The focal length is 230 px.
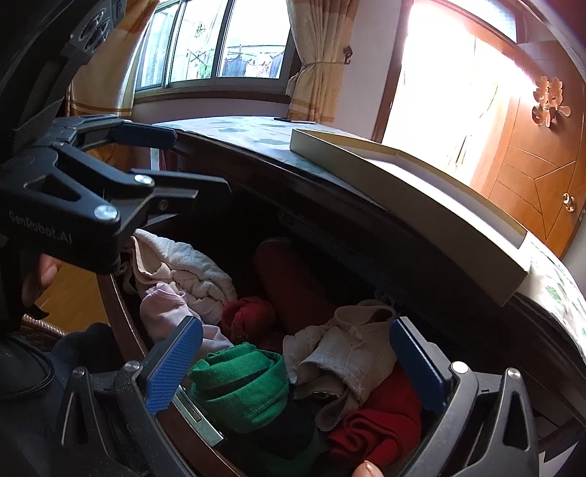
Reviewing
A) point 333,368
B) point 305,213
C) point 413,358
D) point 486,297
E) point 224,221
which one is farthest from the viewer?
point 224,221

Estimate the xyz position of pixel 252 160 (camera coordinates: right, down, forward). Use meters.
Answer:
(-0.045, -0.095, 0.217)

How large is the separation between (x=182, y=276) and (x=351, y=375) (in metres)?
0.18

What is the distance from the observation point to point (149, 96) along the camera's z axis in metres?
1.20

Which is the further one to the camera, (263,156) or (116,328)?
(263,156)

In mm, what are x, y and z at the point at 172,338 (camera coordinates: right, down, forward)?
(-51, 36, 78)

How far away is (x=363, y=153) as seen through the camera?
0.33 metres

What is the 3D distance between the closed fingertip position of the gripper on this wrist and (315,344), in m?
0.07

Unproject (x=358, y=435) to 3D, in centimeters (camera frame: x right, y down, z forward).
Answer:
(4.5, 13.1, 11.6)

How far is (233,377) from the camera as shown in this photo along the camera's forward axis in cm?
11.1

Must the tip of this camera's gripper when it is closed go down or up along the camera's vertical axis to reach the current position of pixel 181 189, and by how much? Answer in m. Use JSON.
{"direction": "up", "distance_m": 0.061}

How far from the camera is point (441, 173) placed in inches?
12.29

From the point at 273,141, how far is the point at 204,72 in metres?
1.55

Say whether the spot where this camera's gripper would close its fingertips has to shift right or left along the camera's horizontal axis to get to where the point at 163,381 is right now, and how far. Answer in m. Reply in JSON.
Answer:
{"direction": "left", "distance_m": 0.050}

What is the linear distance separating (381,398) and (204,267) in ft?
0.66

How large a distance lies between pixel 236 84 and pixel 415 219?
1.49 meters

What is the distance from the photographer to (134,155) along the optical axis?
1420mm

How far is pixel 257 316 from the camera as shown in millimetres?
199

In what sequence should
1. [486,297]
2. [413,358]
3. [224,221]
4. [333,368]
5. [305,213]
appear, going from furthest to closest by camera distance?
[224,221]
[305,213]
[333,368]
[486,297]
[413,358]

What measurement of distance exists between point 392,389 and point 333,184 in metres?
0.17

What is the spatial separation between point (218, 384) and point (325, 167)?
20.0 centimetres

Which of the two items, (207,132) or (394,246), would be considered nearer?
(394,246)

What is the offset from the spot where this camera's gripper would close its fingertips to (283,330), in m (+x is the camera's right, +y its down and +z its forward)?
(-0.014, 0.045, 0.098)

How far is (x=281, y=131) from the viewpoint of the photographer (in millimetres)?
407

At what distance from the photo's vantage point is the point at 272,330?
219 millimetres

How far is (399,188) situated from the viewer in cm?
14.5

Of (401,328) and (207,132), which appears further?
(207,132)
